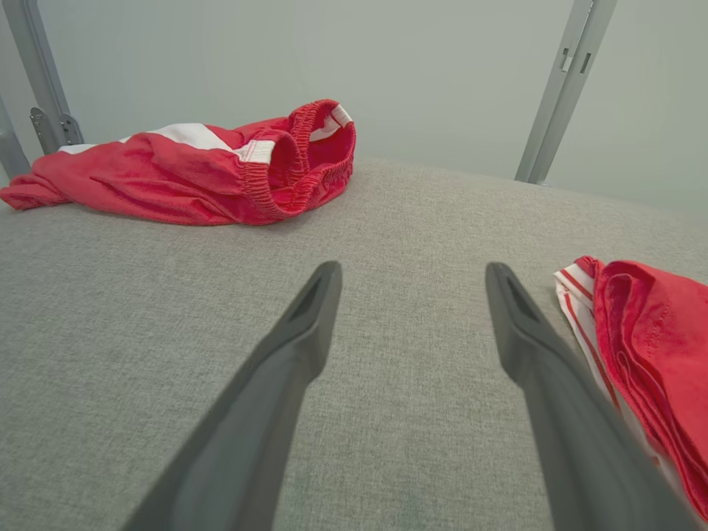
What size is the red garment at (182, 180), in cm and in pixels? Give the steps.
Real size ≈ 28.2 cm
Edge pixels: (15, 208), (352, 152)
Size in the image = √((352 - 15)² + (208 - 152)²) = 342 px
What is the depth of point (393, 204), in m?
0.339
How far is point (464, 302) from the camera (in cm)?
24.6
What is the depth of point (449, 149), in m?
0.753
